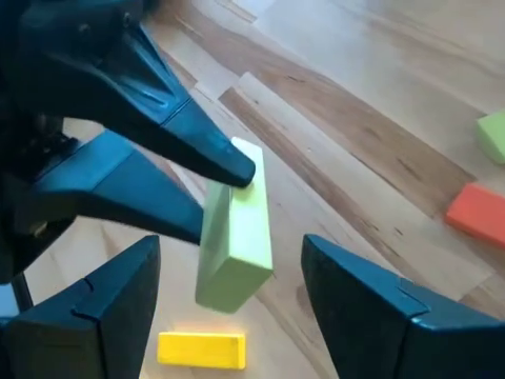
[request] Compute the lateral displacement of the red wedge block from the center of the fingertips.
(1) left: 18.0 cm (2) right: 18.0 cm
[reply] 2
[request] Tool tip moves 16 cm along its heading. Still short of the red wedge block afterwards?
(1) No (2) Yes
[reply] 1
